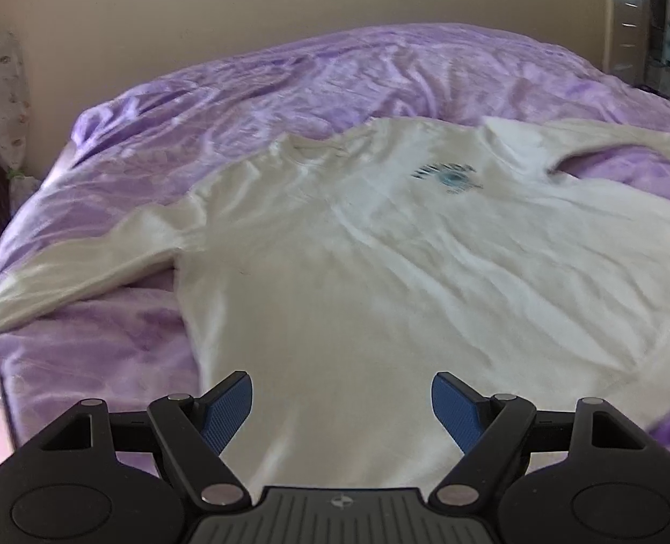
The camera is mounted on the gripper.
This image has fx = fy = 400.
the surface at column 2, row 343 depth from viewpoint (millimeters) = 269
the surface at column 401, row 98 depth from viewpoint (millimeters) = 706
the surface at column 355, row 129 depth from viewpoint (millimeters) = 642
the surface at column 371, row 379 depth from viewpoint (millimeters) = 279
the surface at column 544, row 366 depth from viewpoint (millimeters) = 252
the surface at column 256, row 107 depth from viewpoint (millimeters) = 778
